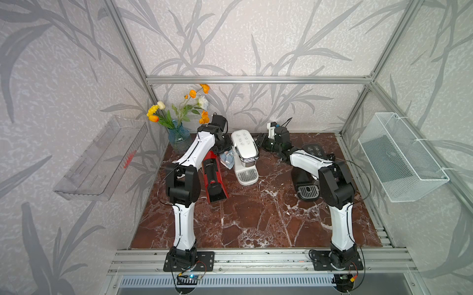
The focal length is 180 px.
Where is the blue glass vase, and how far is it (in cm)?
(176, 135), 105.1 cm
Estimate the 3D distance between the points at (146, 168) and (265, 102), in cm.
78.5
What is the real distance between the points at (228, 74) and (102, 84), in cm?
54.6
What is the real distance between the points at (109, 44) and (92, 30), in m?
0.08
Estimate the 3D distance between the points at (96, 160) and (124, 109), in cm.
27.4
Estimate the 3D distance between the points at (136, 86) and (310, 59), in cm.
89.0
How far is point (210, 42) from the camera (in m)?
0.84
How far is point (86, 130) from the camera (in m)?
0.64
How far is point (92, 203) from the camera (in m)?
0.67
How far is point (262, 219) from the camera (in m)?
0.87
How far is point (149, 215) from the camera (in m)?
0.88
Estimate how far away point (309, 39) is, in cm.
84.2
